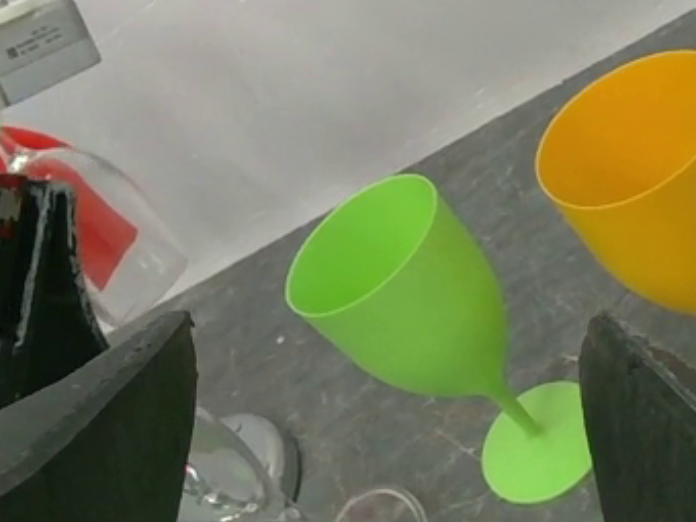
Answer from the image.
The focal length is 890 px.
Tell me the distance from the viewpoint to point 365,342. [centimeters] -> about 38.3 cm
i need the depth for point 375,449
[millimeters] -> about 558 mm
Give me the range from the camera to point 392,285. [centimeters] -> about 36.3 cm
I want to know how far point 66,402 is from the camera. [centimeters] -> about 10.5 cm
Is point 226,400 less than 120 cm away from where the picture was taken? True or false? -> true
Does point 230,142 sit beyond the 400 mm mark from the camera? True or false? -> true
